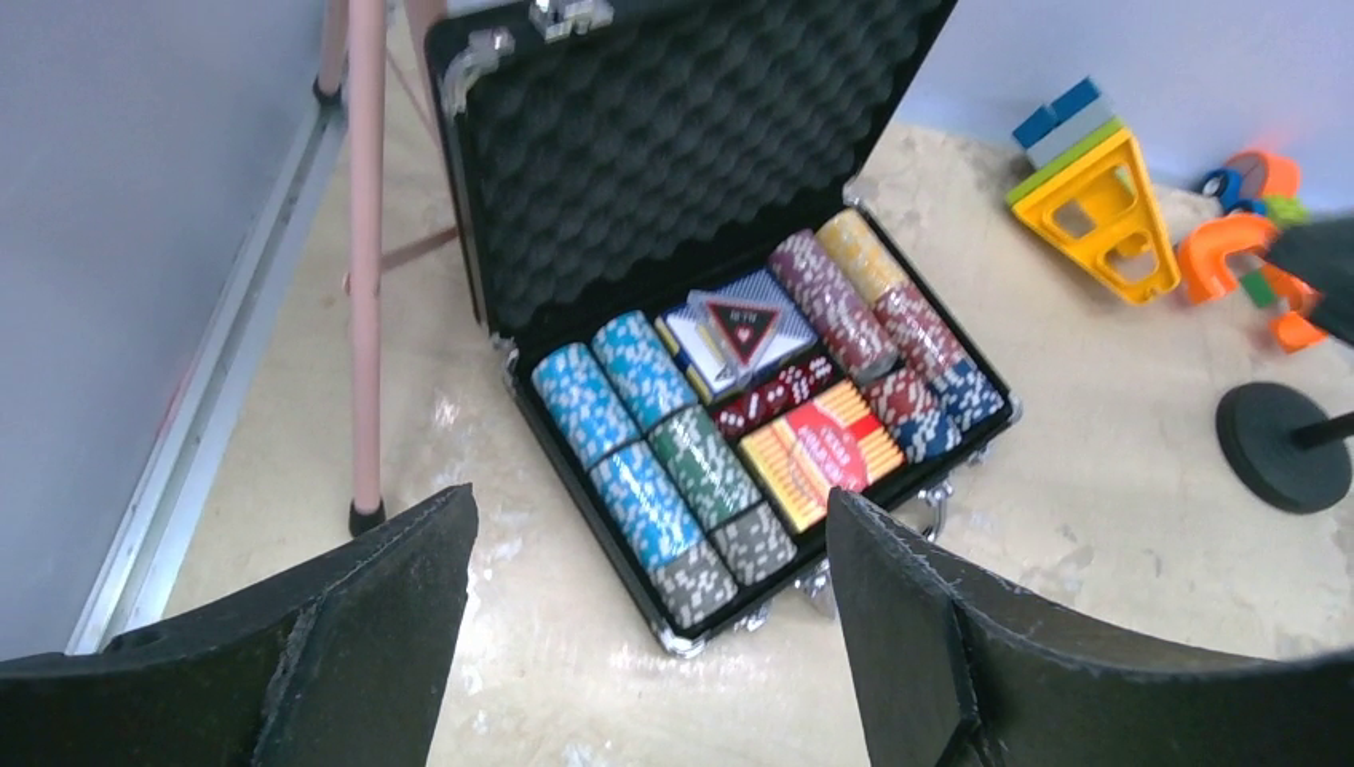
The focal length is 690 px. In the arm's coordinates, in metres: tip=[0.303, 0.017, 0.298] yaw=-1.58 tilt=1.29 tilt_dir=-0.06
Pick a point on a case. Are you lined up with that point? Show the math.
Case: at (665, 127)
Going straight down, the gripper lands at: (581, 636)
Error right in the image ≈ 0.016 m
Error up in the image ≈ 0.225 m
Image right, in the arm's axes = (cos(yaw), sin(yaw)) = (cos(-1.58), sin(-1.58)) = (-0.009, -1.000)
Image up, in the arm's axes = (-sin(yaw), cos(yaw)) = (1.000, -0.009)
Move = error right × image right + error up × image up = 0.016 × (-0.009, -1.000) + 0.225 × (1.000, -0.009) = (0.225, -0.018) m
New position = tip + move = (0.303, 0.017) + (0.225, -0.018) = (0.528, -0.001) m
Distance to move = √(0.225² + (-0.018)²) = 0.226 m
Lined up (within 0.02 m)? 0.226 ≥ 0.02, so no
